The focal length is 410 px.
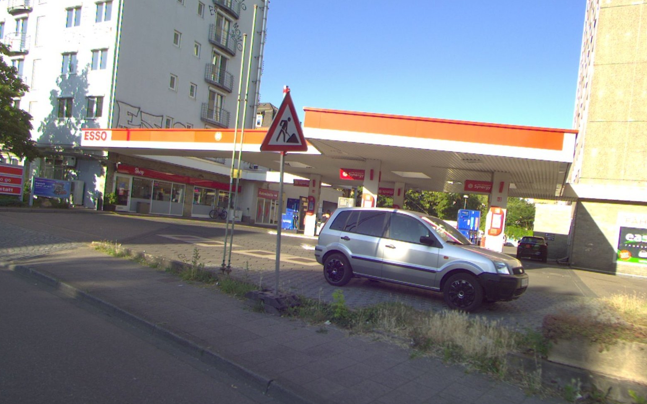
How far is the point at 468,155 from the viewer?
12.7 meters

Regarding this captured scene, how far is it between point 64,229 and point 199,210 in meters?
16.4

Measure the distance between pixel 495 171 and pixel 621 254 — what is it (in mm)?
9539

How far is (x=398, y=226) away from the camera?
815cm

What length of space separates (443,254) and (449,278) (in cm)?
42

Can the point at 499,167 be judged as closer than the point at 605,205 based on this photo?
Yes

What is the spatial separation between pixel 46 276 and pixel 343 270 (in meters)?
5.03

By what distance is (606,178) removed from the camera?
64.7ft

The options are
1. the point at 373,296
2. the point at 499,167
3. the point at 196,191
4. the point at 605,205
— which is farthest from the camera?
the point at 196,191

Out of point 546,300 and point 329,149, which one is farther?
point 329,149

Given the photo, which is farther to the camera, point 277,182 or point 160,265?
point 277,182

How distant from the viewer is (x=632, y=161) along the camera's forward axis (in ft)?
63.2

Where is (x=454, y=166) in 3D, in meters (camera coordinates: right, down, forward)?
(4.91, -1.27, 15.29)

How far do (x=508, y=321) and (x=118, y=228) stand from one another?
15.6m

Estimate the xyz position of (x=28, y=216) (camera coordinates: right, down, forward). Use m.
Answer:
(-13.09, 0.67, 19.34)

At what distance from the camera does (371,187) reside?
52.9 ft

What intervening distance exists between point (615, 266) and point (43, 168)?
112 ft

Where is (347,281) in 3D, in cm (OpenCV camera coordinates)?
(47, 147, 778)

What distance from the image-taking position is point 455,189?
23090 mm

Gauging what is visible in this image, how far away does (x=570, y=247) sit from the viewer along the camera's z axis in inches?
980

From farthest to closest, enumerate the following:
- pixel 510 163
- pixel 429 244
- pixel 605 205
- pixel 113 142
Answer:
pixel 113 142 > pixel 605 205 > pixel 510 163 > pixel 429 244

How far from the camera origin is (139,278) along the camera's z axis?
769cm

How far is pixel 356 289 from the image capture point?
24.9 ft
